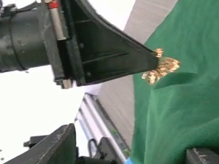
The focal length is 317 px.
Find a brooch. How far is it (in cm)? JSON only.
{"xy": [162, 66], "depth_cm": 33.3}
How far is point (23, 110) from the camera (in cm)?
75.9
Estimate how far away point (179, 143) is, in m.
0.120
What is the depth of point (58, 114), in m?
0.795
